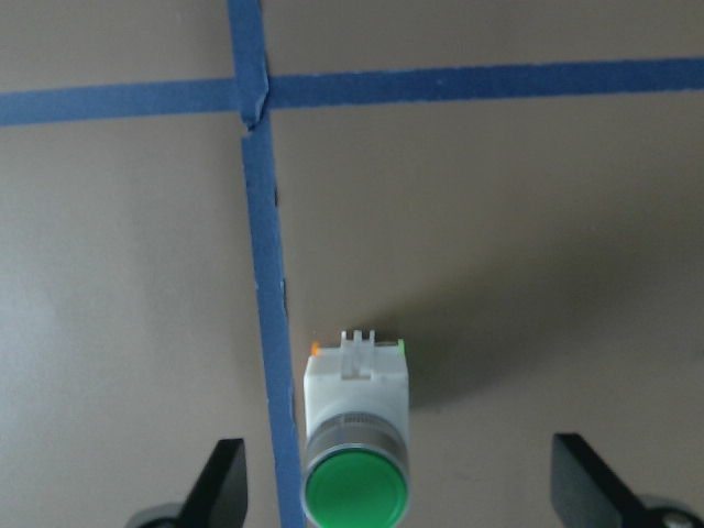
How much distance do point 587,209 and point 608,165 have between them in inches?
0.61

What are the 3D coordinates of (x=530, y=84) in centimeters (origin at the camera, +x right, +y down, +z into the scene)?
(5.4, -5.6, 16.1)

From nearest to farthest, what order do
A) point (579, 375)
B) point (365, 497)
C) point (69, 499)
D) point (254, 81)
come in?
point (365, 497) < point (254, 81) < point (579, 375) < point (69, 499)

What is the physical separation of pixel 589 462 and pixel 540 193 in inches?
3.33

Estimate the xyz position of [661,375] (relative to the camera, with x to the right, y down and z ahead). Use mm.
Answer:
(110, 42, 184)

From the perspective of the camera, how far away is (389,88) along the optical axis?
0.532 feet

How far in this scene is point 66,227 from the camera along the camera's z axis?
178mm

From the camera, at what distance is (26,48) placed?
0.165 metres

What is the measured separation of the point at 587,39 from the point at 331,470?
0.486 feet

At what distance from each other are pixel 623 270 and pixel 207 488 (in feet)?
0.481

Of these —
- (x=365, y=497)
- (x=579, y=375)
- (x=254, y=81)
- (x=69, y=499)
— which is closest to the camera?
(x=365, y=497)

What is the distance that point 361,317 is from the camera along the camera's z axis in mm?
181

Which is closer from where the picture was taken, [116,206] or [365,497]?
[365,497]

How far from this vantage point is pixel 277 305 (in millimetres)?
180

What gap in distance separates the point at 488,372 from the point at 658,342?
0.199 ft

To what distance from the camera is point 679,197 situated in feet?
0.551

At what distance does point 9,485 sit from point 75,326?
0.264 feet

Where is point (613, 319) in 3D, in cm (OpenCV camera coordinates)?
(9.0, 2.1, 17.9)

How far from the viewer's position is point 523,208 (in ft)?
0.559

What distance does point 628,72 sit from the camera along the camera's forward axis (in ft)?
0.522

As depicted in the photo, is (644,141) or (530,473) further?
(530,473)

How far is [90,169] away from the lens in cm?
17.3
